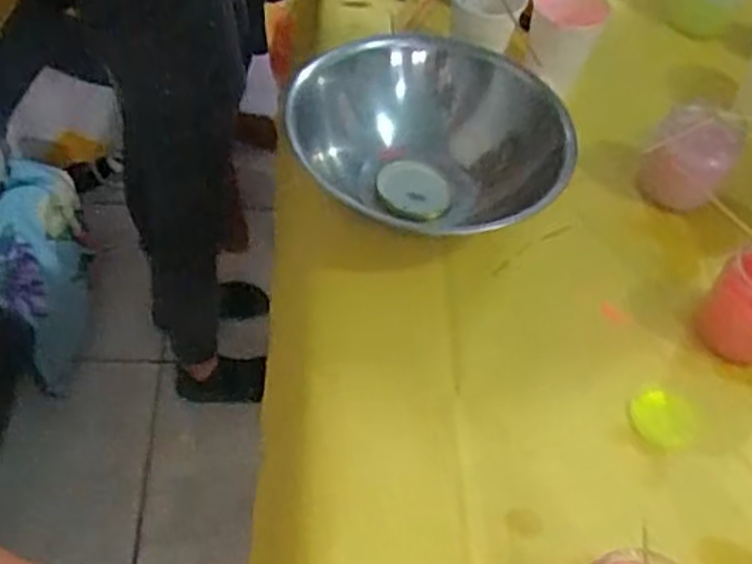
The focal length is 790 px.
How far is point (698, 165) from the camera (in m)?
0.617
